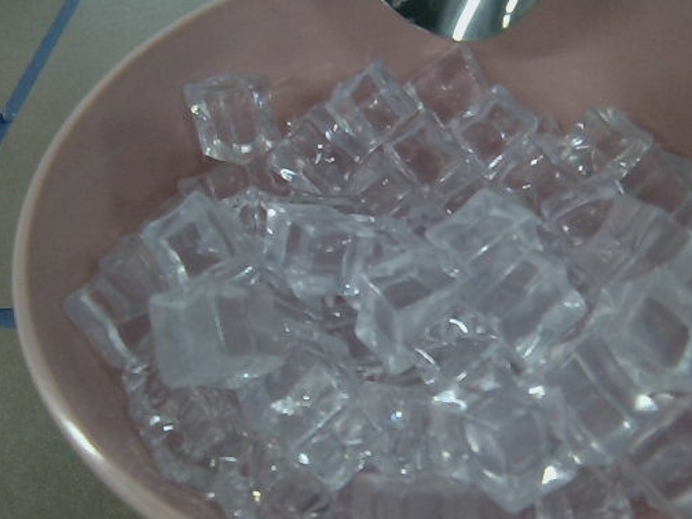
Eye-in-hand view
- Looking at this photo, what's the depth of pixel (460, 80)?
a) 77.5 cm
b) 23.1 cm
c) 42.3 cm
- b)
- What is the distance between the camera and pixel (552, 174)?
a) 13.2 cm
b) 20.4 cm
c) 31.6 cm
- b)
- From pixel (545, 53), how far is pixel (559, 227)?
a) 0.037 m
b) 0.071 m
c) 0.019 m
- b)
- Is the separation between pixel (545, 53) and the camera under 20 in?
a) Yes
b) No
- a)
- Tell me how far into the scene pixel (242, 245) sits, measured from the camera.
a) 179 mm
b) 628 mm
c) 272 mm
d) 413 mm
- a)
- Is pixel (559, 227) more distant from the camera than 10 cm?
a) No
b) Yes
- b)
